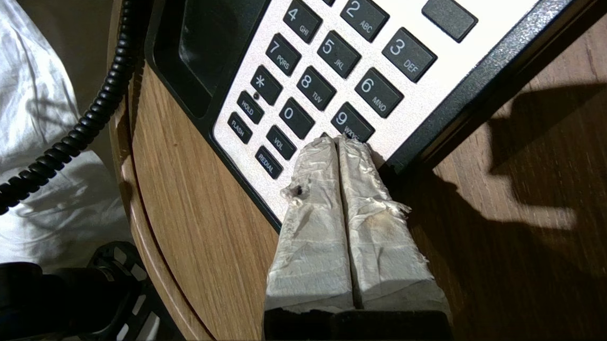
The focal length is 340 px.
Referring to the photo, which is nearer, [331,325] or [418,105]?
[331,325]

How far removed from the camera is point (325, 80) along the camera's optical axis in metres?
0.126

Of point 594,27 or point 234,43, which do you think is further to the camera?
point 234,43

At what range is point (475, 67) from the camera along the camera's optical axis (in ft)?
0.314

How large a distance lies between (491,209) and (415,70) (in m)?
0.072

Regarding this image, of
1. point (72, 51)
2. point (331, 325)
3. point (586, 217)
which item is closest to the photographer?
point (331, 325)

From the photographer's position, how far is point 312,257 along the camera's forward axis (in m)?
0.078

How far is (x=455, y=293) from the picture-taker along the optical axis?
0.501 feet

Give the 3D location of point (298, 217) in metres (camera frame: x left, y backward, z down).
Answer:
(0.001, -0.089, 0.012)

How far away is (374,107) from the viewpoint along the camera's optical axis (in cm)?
11.6

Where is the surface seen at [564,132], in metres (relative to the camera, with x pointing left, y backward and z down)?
(-0.095, -0.122, -0.014)

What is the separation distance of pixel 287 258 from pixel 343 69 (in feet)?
0.233

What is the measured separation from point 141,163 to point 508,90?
250 millimetres

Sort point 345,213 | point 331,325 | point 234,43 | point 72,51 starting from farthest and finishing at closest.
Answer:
point 72,51
point 234,43
point 345,213
point 331,325

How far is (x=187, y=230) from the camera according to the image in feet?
0.814

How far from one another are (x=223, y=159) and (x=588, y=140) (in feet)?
0.497

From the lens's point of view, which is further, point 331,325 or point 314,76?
point 314,76

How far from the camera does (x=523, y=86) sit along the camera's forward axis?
126mm

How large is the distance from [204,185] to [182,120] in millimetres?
47

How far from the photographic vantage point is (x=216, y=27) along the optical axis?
164 mm

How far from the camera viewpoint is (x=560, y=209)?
12.7 centimetres

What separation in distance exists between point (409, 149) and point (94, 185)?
1.672 feet

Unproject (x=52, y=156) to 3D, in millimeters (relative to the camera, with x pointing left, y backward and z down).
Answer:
(175, -237, -10)
